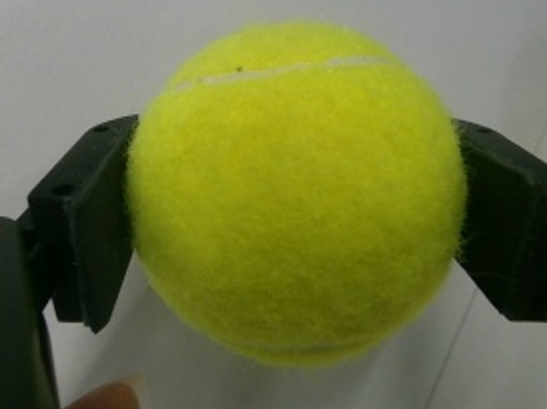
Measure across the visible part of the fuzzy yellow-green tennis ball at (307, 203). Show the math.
Real size ≈ 6.0 cm
Edges: (168, 84), (424, 303)
Apparent size = √((424 − 168)² + (303 − 84)²) = 337 px
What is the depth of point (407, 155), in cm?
6.8
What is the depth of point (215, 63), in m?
0.08
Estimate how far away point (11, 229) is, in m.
0.07
